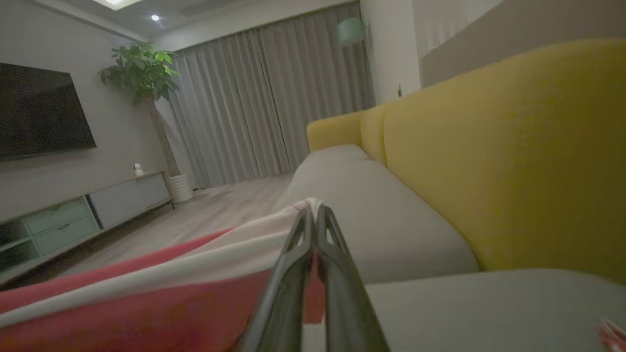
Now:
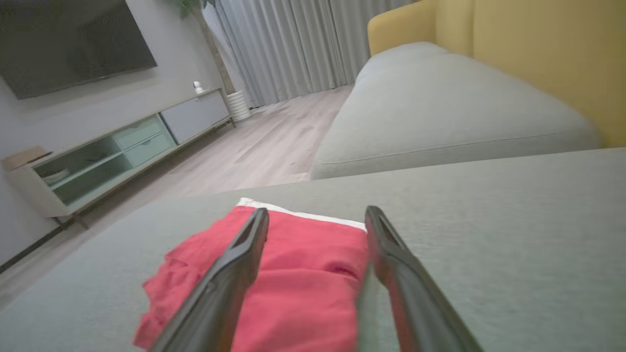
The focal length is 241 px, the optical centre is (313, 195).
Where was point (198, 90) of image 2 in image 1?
[138, 171]
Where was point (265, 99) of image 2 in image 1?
[211, 182]
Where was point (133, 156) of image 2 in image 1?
[43, 243]
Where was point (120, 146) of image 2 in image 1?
[29, 231]
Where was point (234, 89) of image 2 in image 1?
[179, 171]
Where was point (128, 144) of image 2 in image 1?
[40, 229]
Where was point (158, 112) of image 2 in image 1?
[86, 194]
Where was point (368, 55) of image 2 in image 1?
[308, 151]
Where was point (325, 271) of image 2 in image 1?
out of view
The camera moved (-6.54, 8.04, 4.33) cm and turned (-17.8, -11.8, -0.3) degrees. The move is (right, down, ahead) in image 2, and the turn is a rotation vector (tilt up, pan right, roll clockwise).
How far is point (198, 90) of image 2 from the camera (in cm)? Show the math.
Match in image 1: (138, 171)
Lens distortion: small
Corrected for the turn = (138, 171) rotated by (17.8, 11.8, 0.3) degrees = (195, 97)
Shift in y = 97 − 90 = 7 px, too small to triangulate
Estimated depth ≈ 274.2 cm
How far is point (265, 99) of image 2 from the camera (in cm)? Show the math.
Match in image 1: (211, 182)
Lens distortion: small
Corrected for the turn = (211, 182) rotated by (17.8, 11.8, 0.3) degrees = (261, 106)
Shift in y = 106 − 99 = 7 px, too small to triangulate
Estimated depth ≈ 384.6 cm
